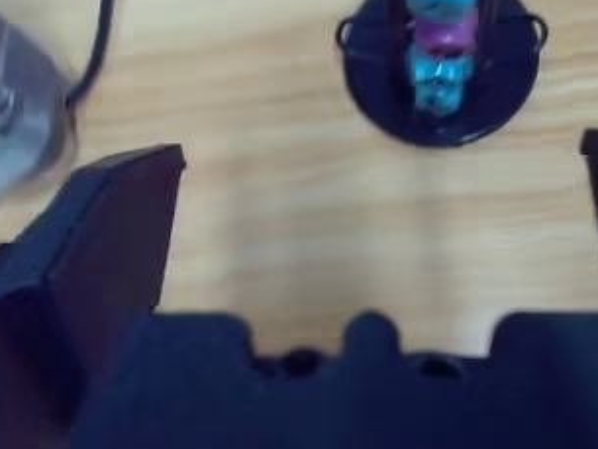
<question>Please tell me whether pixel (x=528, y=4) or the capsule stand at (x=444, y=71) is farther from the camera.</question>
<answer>I think pixel (x=528, y=4).</answer>
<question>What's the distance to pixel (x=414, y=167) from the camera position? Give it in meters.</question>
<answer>Roughly 0.314m from the viewpoint.</answer>
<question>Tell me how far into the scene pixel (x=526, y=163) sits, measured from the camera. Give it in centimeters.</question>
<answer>I'd say 30.2cm.</answer>
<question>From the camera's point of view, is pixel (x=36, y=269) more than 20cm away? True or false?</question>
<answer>false</answer>
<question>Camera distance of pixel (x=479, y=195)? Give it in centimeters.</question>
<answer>Maybe 30.4cm.</answer>
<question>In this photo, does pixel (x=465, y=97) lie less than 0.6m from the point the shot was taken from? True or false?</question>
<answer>true</answer>
